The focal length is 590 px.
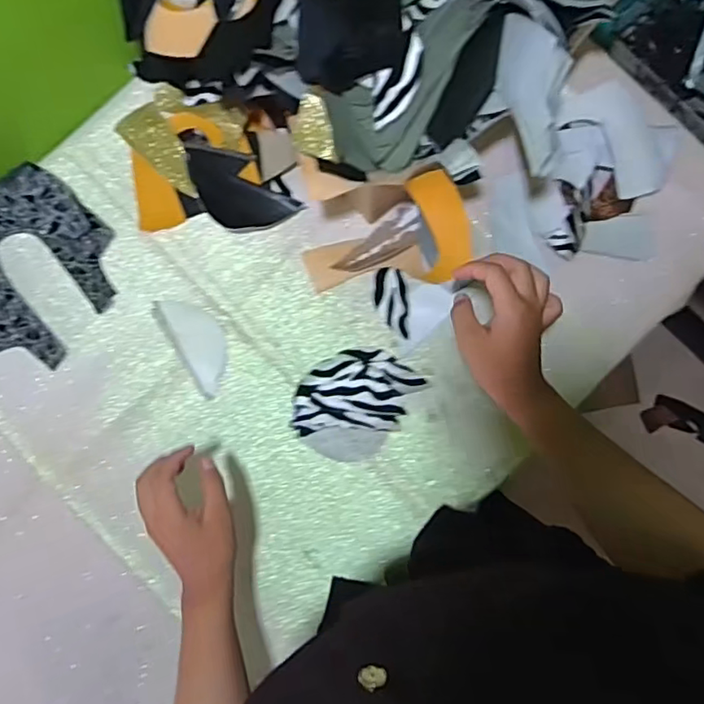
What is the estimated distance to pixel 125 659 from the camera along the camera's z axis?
0.621 metres

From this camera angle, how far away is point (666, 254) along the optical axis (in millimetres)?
642

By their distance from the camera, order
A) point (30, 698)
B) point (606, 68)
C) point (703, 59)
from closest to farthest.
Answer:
1. point (30, 698)
2. point (606, 68)
3. point (703, 59)

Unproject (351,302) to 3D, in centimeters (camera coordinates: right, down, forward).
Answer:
(-0.1, -5.5, 65.2)

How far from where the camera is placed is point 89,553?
630mm

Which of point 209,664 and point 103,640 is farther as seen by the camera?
point 103,640

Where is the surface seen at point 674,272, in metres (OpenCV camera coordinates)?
(0.348, -0.086, 0.644)

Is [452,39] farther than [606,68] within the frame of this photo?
No

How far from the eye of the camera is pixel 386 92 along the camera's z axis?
51.4 centimetres

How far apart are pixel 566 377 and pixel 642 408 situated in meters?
0.855

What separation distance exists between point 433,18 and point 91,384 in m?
0.494

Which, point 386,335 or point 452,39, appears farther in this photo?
point 386,335

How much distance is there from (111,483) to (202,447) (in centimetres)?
11.4

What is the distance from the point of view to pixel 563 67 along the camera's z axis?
0.497 m

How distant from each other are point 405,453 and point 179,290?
0.305 m

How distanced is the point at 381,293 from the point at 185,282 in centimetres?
21.6

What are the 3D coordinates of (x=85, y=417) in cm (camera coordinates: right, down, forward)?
(-29.3, 7.3, 64.0)

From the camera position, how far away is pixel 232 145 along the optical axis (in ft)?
2.131

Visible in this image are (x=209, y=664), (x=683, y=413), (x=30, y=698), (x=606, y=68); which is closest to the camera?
(x=209, y=664)

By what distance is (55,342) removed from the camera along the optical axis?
2.089 ft

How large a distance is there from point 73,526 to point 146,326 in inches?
9.14

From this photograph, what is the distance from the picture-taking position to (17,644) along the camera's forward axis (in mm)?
610

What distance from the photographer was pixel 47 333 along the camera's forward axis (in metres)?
0.636
